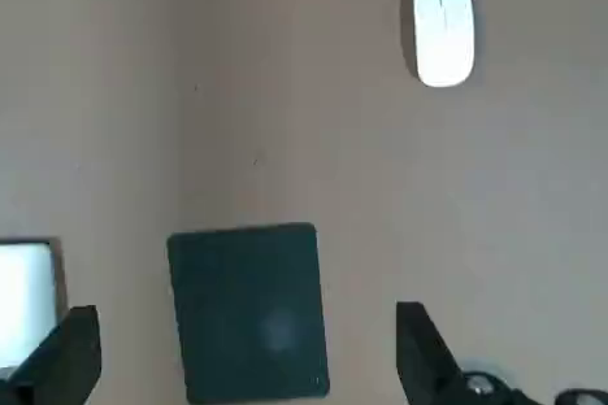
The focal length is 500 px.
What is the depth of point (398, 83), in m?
0.528
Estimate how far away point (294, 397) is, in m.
0.568
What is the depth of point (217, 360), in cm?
56.4
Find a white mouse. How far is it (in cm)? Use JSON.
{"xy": [443, 11], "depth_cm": 49.9}
